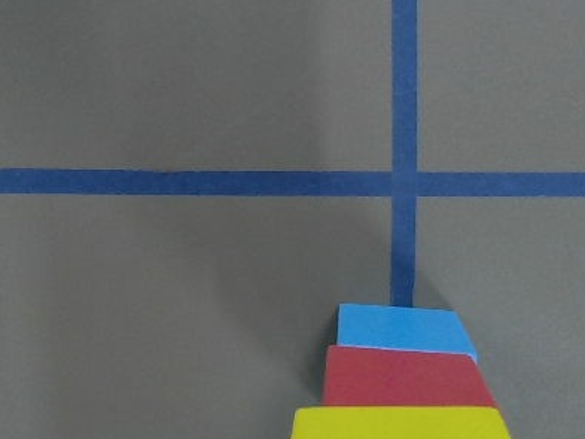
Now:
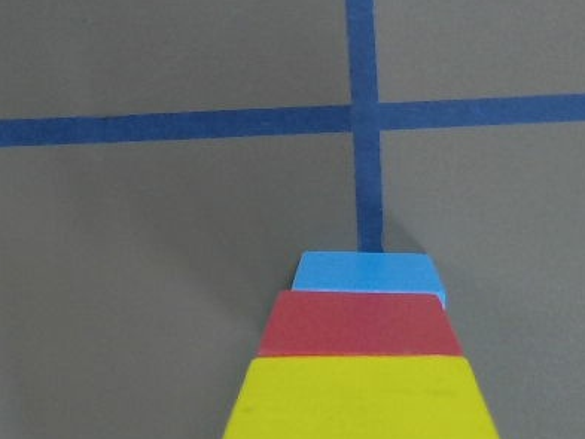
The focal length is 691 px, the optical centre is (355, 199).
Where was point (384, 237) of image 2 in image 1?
[415, 293]
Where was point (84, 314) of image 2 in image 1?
[131, 352]
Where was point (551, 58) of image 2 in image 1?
[576, 139]
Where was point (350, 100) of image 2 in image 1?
[391, 167]
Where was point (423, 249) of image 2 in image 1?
[450, 306]
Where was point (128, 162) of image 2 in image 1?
[183, 214]
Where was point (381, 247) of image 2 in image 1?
[412, 303]
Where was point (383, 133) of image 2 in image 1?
[419, 199]
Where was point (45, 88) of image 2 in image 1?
[111, 142]
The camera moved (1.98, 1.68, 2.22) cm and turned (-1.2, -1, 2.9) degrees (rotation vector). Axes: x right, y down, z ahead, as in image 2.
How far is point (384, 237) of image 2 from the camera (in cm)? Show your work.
Same point in image 1: (415, 293)
Lens distortion: small
Corrected for the turn = (415, 293) rotated by (1.2, 1, -2.9) degrees = (431, 275)
Shift in x = 431 - 384 = 47 px
Pixels from centre = 431 - 355 = 76 px
Depth = (focal length * move right - pixels from centre * move ahead) / shift = (691 * 1.98 - 76 * 2.22) / 47 = (1368.18 - 168.72) / 47 = 1199.46 / 47 = 25.5 cm
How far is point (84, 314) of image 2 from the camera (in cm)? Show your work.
Same point in image 1: (131, 352)
Lens distortion: small
Corrected for the turn = (131, 352) rotated by (1.2, 1, -2.9) degrees = (153, 347)
Shift in x = 153 - 84 = 69 px
Pixels from centre = 153 - 355 = -202 px
Depth = (focal length * move right - pixels from centre * move ahead) / shift = (691 * 1.98 - (-202) * 2.22) / 69 = (1368.18 - (-448.44)) / 69 = 1816.62 / 69 = 26.3 cm
